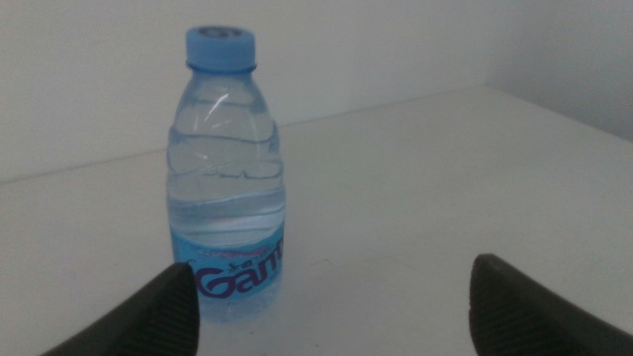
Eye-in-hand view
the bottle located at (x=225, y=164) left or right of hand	Left.
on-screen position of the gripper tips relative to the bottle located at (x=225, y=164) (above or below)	Below.
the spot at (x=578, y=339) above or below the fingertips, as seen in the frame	Below.
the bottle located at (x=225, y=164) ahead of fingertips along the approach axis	92 mm.
